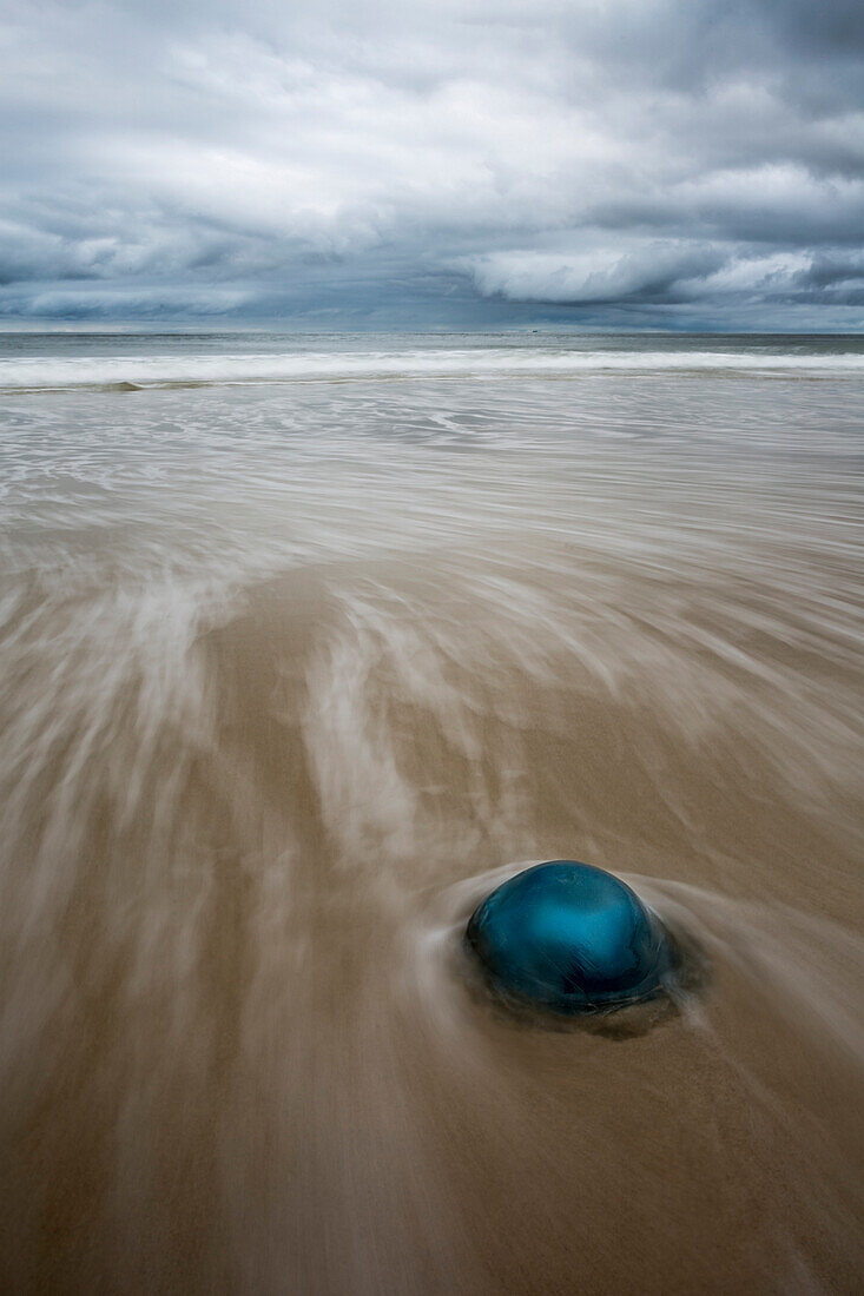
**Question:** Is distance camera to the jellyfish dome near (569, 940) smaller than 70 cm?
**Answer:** no

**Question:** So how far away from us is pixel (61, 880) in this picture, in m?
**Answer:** 1.375 m

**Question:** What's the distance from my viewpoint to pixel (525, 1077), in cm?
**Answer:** 104.7 cm

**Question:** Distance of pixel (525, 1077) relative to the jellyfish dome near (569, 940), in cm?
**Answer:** 16.6 cm

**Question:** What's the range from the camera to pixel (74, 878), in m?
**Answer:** 1.380 m

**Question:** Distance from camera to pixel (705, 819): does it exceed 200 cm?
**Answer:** no

